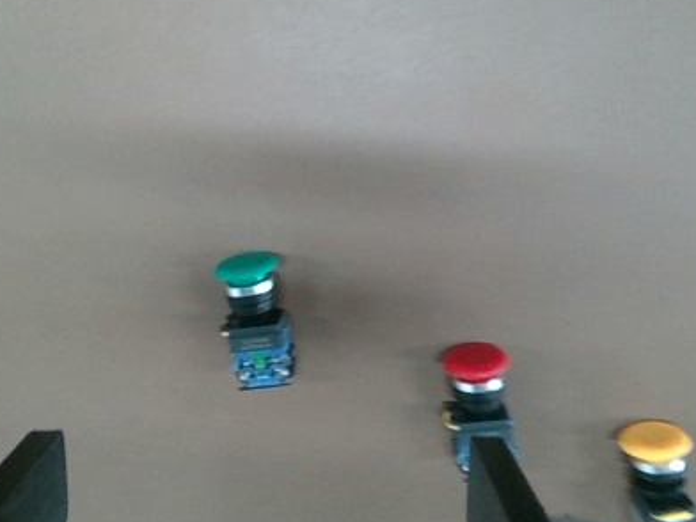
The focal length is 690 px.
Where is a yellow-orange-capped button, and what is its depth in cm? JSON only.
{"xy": [652, 441], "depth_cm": 41.2}
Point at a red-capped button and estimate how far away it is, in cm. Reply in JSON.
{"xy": [469, 361], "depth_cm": 41.4}
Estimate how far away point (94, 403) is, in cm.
45.1
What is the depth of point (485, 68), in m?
0.400
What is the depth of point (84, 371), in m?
0.448
